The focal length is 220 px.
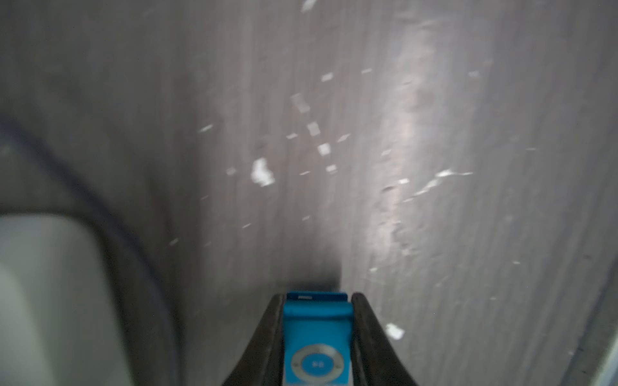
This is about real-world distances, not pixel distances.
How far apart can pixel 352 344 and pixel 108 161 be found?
11.1cm

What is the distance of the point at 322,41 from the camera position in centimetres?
8.3

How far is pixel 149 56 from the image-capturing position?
0.08m

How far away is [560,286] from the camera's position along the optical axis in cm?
11.7

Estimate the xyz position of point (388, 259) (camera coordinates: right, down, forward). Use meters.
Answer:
(0.036, 0.034, 0.106)

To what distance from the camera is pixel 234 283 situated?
0.333 feet

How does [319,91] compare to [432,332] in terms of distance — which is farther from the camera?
[432,332]

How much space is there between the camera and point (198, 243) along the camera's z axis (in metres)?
0.10

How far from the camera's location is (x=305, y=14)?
81 millimetres

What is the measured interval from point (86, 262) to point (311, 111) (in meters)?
0.11

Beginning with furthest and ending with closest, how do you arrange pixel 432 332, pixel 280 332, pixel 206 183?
pixel 432 332, pixel 206 183, pixel 280 332

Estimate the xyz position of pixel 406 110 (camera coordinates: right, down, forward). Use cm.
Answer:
(3.8, -3.0, 9.1)

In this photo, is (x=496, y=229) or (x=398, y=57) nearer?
(x=398, y=57)

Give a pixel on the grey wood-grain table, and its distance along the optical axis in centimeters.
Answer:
(468, 133), 9.5 centimeters

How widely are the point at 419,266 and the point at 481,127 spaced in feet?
0.22

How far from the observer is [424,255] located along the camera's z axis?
0.350 ft

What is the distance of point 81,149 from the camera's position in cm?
8.4

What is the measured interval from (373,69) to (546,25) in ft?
0.24
